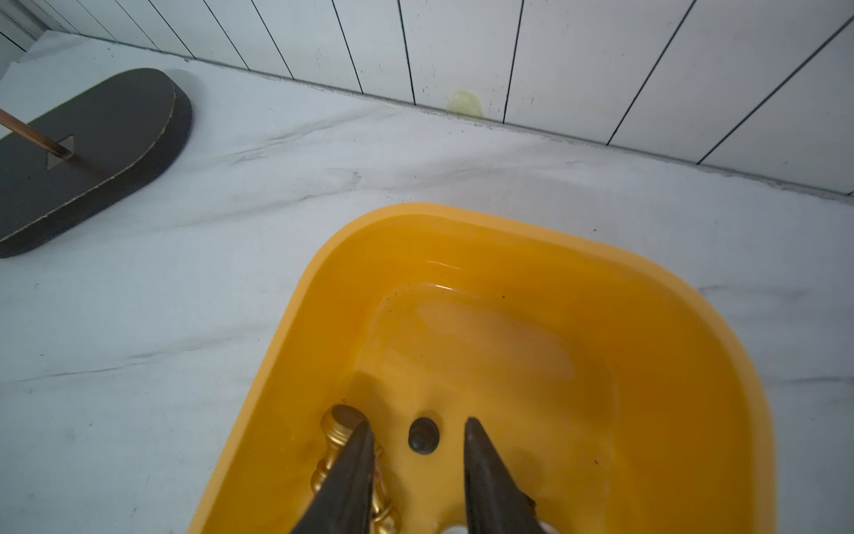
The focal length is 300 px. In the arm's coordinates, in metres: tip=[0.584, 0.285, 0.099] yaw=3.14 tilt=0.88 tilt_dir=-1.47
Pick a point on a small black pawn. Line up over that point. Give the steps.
Small black pawn: pixel (423, 435)
Going straight down, the gripper lands at: (431, 426)
Offset right in the image ~ -0.005 m
Offset up in the image ~ -0.003 m
Image right, in the arm's axes = (cos(yaw), sin(yaw)) = (cos(3.14), sin(3.14)) = (-1.000, 0.002)
Image up, in the arm's axes = (-sin(yaw), cos(yaw)) = (-0.002, -1.000)
Move = offset right * image right + offset up * image up = -0.005 * (-1.000, 0.002) + (-0.003) * (-0.002, -1.000) = (0.005, 0.003) m
Goal = tip + move = (0.584, 0.285) + (0.005, 0.003) = (0.589, 0.288) m
Distance to move = sqrt(0.005**2 + 0.003**2) = 0.006 m
Lined up to begin with (within 0.02 m)? 0.006 < 0.02, so yes
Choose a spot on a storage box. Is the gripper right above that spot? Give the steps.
Storage box: pixel (508, 245)
Going straight down, the gripper lands at: (431, 426)
Offset right in the image ~ 0.038 m
Offset up in the image ~ 0.069 m
Image right, in the arm's axes = (cos(yaw), sin(yaw)) = (cos(3.14), sin(3.14)) = (-1.000, 0.002)
Image up, in the arm's axes = (-sin(yaw), cos(yaw)) = (-0.002, -1.000)
Move = offset right * image right + offset up * image up = 0.038 * (-1.000, 0.002) + 0.069 * (-0.002, -1.000) = (-0.038, -0.069) m
Goal = tip + move = (0.584, 0.285) + (-0.038, -0.069) = (0.546, 0.216) m
Distance to move = sqrt((-0.038)**2 + (-0.069)**2) = 0.079 m
Lined up (within 0.02 m)? 0.079 >= 0.02, so no
